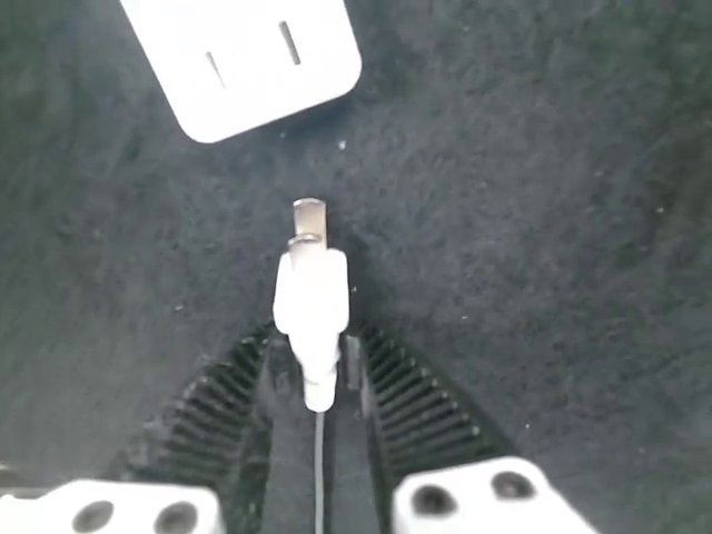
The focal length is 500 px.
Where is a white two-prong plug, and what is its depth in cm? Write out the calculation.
Position in the image: (313, 292)
Endpoints: (273, 305), (348, 305)
Size in the image = 348 - 273 = 75 px
Actual size ≈ 1.6 cm
Distance = focal length × actual size / size in the image = 500 × 1.6 / 75 = 10.7 cm
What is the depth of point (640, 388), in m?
0.126
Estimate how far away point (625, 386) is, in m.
0.126
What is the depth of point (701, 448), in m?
0.135
